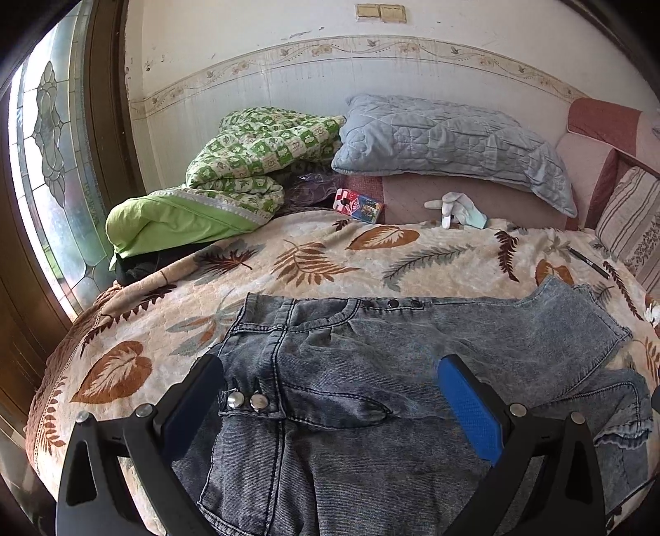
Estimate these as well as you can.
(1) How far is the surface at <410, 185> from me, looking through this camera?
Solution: Around 0.564 m.
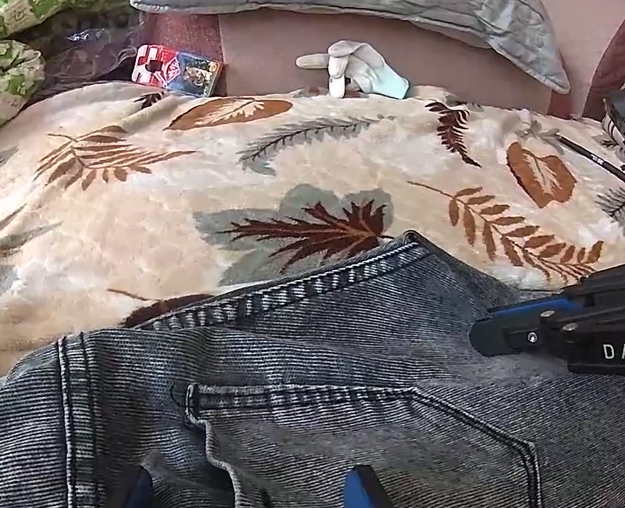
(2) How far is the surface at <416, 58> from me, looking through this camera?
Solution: Around 0.645 m.
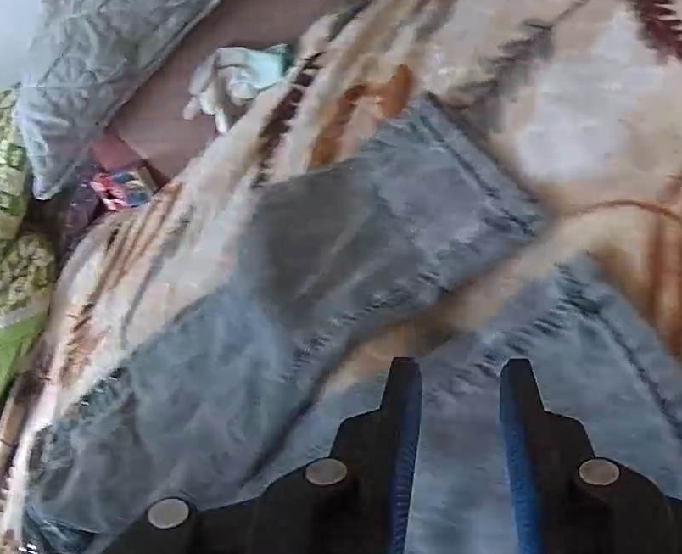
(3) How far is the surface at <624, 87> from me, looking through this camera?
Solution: Around 0.245 m.
